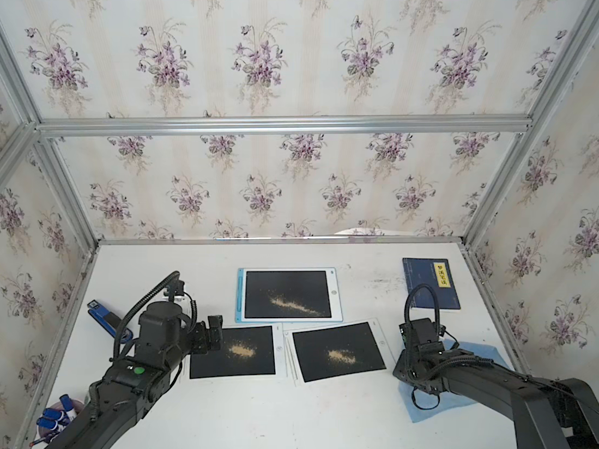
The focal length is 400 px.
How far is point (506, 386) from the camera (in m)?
0.529
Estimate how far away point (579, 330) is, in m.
0.875
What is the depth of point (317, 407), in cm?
90.9
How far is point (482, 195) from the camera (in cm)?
116.3
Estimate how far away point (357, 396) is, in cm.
92.7
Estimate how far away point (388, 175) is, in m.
1.129
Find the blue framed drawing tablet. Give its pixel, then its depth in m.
(264, 296), 1.098 m
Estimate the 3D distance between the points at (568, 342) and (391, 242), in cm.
52.2
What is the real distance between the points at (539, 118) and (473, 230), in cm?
36.9
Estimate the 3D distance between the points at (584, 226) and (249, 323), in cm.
79.0
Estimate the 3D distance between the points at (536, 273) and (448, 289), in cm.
20.9
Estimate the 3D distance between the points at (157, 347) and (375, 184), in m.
0.814
